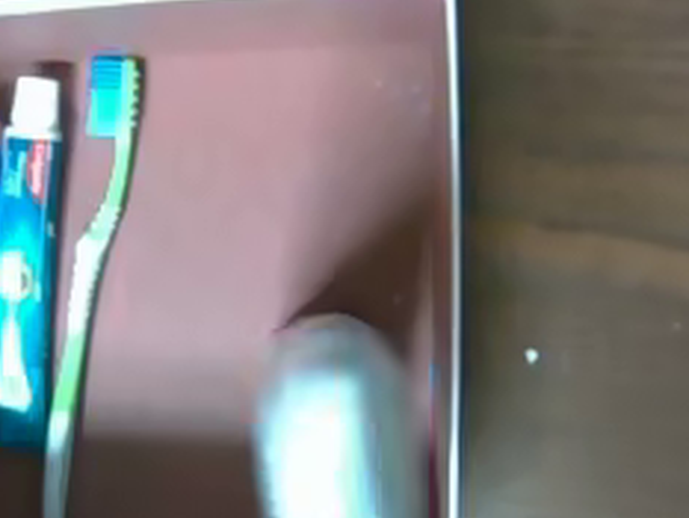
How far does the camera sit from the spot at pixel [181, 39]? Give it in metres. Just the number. 0.338
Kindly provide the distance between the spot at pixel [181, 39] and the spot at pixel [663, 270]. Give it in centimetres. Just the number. 18.5
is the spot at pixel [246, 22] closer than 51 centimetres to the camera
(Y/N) Y
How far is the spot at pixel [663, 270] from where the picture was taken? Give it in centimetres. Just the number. 36.1
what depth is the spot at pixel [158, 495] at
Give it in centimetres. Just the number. 36.2
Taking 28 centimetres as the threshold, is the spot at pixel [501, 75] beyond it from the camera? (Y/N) Y
